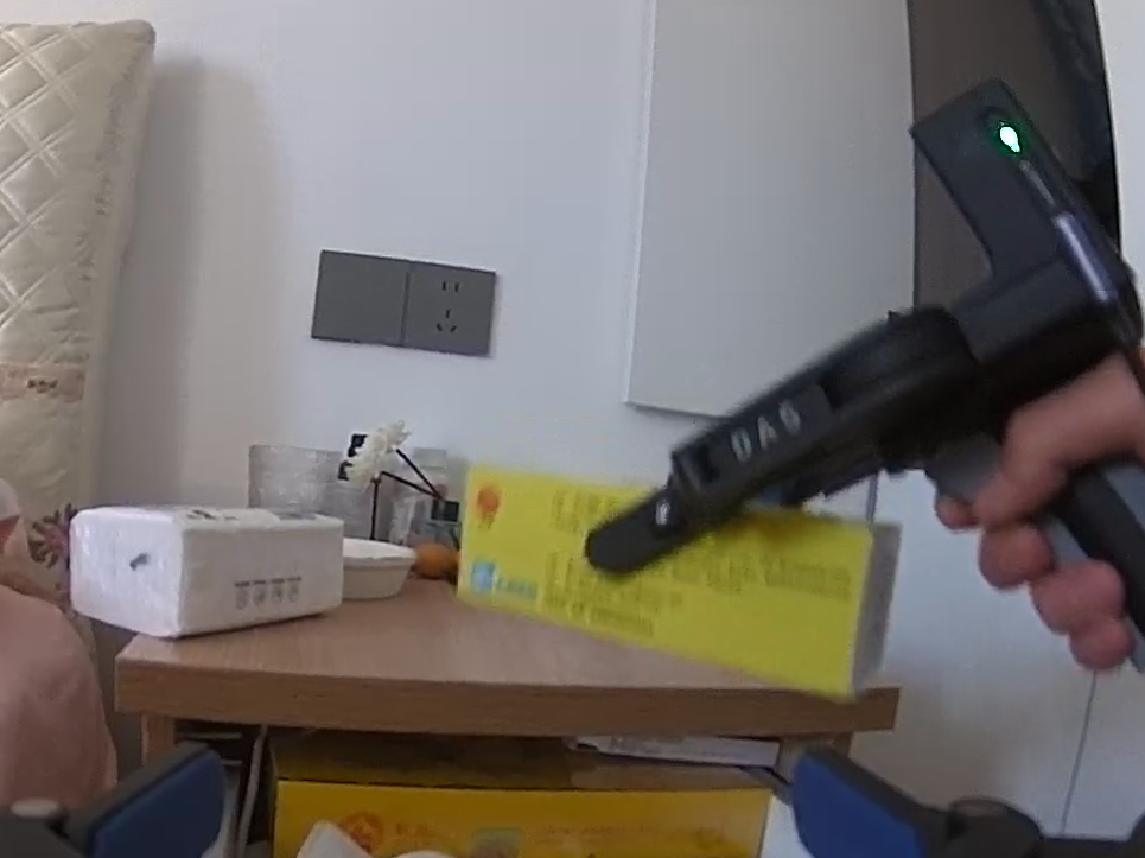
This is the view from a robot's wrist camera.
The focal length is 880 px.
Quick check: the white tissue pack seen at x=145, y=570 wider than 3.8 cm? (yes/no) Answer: Yes
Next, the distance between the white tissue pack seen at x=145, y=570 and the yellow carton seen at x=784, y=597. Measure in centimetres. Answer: Approximately 30.0 cm
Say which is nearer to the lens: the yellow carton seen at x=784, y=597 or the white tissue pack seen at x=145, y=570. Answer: The yellow carton
